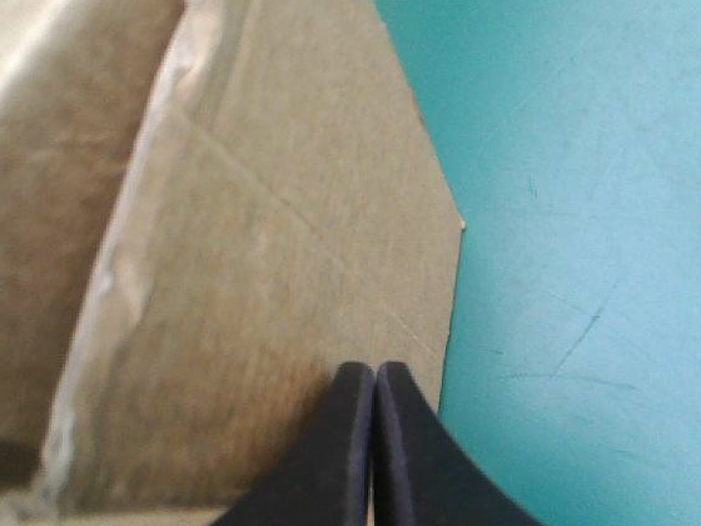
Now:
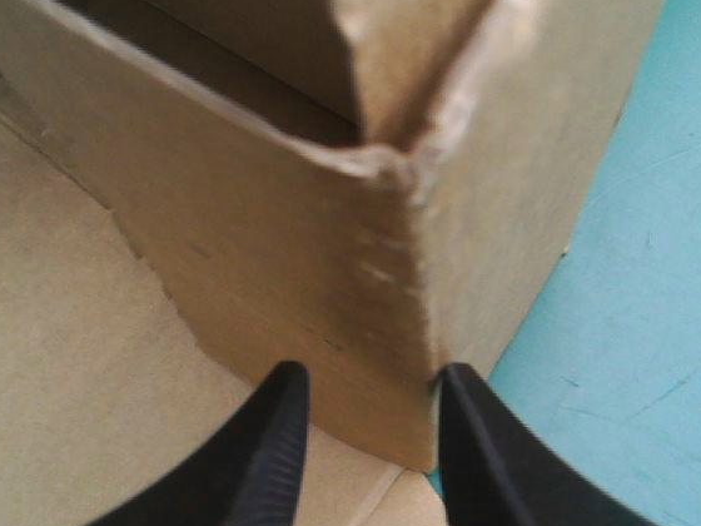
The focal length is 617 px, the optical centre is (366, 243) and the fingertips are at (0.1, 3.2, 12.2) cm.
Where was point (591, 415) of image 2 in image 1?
[520, 376]
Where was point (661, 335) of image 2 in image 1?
[565, 277]
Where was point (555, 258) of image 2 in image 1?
[456, 238]
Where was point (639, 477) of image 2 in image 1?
[578, 423]
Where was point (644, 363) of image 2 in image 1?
[556, 311]
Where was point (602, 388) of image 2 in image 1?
[524, 347]
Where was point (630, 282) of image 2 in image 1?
[524, 235]
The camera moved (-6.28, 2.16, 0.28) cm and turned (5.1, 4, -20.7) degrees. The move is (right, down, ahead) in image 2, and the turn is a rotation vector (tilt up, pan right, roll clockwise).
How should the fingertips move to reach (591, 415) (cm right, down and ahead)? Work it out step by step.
Same point in image 1: (520, 376)
Lens distortion: small
Corrected for the turn = (520, 376) rotated by (-5.1, -4, 20.7) degrees = (412, 471)
Disparity in x = 412 − 591 = -179 px
Pixels from centre = 412 − 366 = 46 px
Depth = (focal length × move right − pixels from centre × move ahead) / disparity = (617 × (-6.28) − 46 × 0.28) / (-179) = (-3874.76 − 12.88) / (-179) = -3887.64 / (-179) = 21.7 cm
Right of the camera = (x − centre x) × depth / focal length = (591 − 366) × 21.7 / 617 = 7.9 cm
Down from the camera = (y − centre y) × depth / focal length = (415 − 243) × 21.7 / 617 = 6.0 cm
Offset = (right, down, depth) − fingertips = (7.9, 6.0, 21.7) − (0.1, 3.2, 12.2) = (7.8, 2.8, 9.5) cm
Would closing now pinch that exact spot? no
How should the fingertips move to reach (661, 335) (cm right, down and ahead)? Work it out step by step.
Same point in image 1: (565, 277)
Lens distortion: small
Corrected for the turn = (565, 277) rotated by (-5.1, -4, 20.7) degrees = (487, 391)
Disparity in x = 487 − 661 = -174 px
Pixels from centre = 487 − 366 = 121 px
Depth = (focal length × move right − pixels from centre × move ahead) / disparity = (617 × (-6.28) − 121 × 0.28) / (-174) = (-3874.76 − 33.88) / (-174) = -3908.64 / (-174) = 22.5 cm
Right of the camera = (x − centre x) × depth / focal length = (661 − 366) × 22.5 / 617 = 10.8 cm
Down from the camera = (y − centre y) × depth / focal length = (335 − 243) × 22.5 / 617 = 3.4 cm
Offset = (right, down, depth) − fingertips = (10.8, 3.4, 22.5) − (0.1, 3.2, 12.2) = (10.7, 0.2, 10.3) cm
Would closing now pinch that exact spot? no
